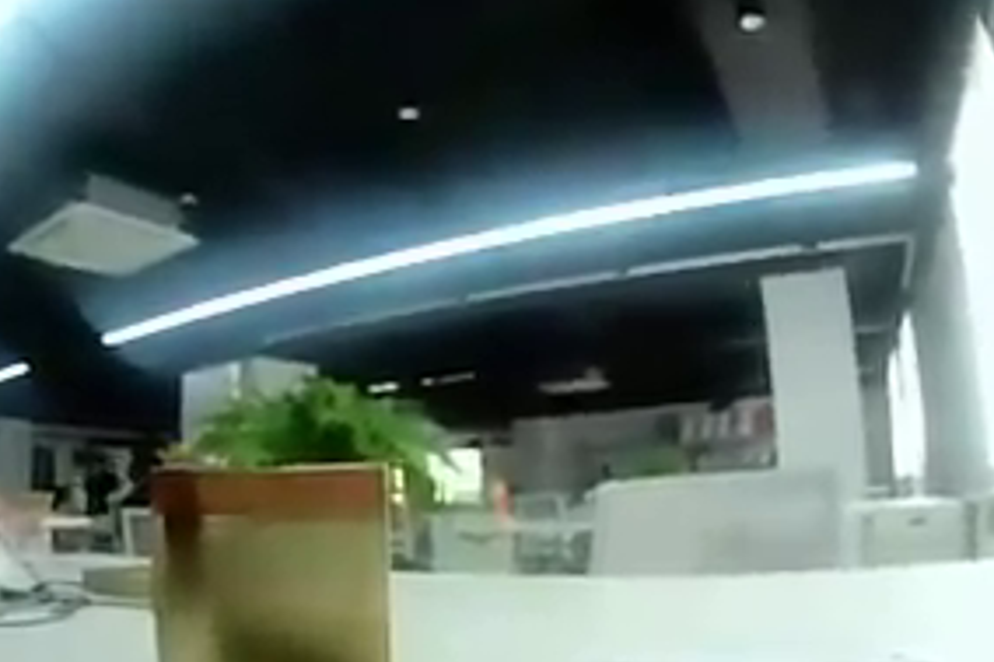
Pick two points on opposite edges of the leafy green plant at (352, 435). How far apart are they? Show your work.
Real size ≈ 34.1 cm
Edges: (213, 410), (450, 454)
Size in the image = √((450 − 213)² + (454 − 410)²) = 241 px
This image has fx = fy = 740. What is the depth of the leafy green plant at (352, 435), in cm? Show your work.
Depth = focal length × real size / size in the image = 740 × 34.1 / 241 = 104.7 cm
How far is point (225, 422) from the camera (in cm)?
99.8
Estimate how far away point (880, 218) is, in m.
4.279
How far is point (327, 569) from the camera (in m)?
0.386
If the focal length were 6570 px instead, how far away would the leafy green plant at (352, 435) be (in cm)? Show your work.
Depth = focal length × real size / size in the image = 6570 × 34.1 / 241 = 929.6 cm
